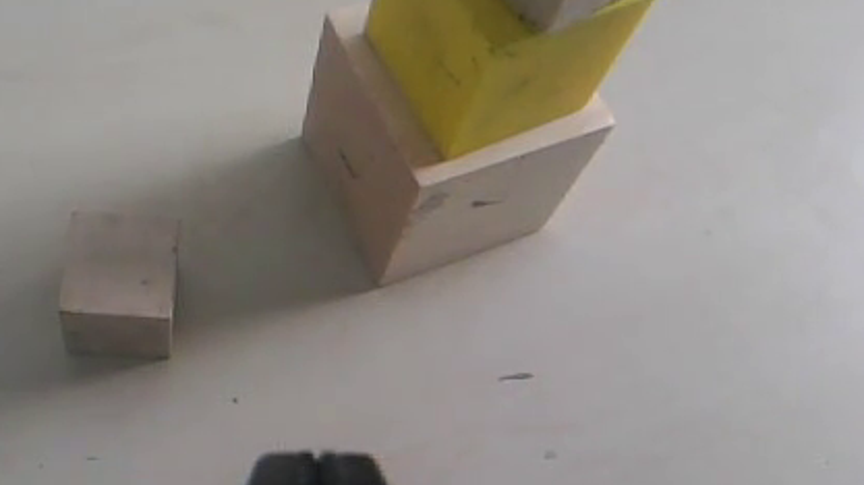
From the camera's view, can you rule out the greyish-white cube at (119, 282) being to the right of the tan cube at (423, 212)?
Yes
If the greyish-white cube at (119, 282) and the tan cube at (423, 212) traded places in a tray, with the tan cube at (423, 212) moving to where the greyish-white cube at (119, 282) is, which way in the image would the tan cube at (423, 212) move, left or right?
Left
